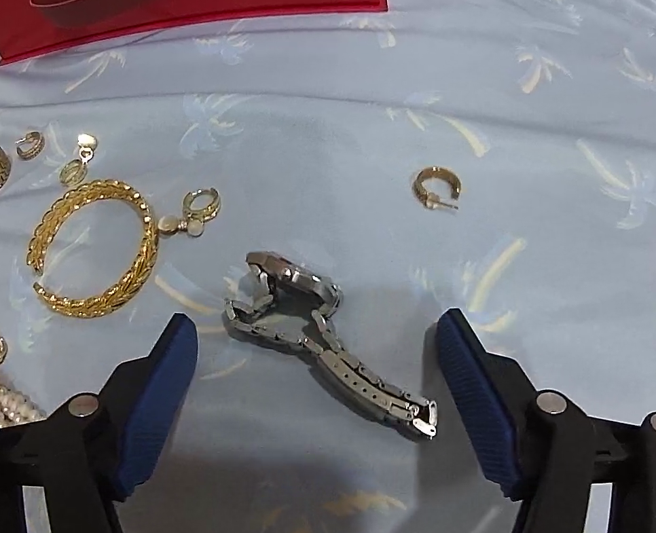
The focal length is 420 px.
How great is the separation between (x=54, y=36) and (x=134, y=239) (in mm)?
226

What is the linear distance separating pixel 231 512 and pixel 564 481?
0.09 metres

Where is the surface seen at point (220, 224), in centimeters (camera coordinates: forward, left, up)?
(15.1, 3.9, 1.5)

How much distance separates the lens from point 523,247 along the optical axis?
5.49 inches

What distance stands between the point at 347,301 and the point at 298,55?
0.14 m

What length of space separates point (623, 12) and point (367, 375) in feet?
1.17

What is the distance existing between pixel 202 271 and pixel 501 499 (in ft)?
0.39

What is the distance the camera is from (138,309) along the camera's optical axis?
13.4 cm

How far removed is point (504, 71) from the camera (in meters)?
0.19

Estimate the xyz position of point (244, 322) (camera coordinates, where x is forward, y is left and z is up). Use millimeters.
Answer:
(126, 25, -17)

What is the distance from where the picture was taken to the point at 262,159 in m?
0.16

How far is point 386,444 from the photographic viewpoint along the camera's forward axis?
4.36 inches

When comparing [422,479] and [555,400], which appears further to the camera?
[422,479]

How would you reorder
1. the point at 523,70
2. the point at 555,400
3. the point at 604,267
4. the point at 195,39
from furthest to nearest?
1. the point at 195,39
2. the point at 523,70
3. the point at 604,267
4. the point at 555,400

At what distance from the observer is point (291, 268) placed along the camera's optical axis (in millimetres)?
119

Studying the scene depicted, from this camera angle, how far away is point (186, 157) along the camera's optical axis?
0.17 m

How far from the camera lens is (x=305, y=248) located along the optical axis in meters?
0.14

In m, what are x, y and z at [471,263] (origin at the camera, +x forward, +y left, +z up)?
(0.138, -0.049, 0.000)

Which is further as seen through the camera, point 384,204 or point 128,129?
point 128,129

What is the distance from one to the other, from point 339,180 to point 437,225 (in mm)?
41

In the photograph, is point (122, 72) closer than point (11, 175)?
No

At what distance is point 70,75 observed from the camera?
0.709 feet

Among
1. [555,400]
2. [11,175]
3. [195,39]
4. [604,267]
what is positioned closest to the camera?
[555,400]
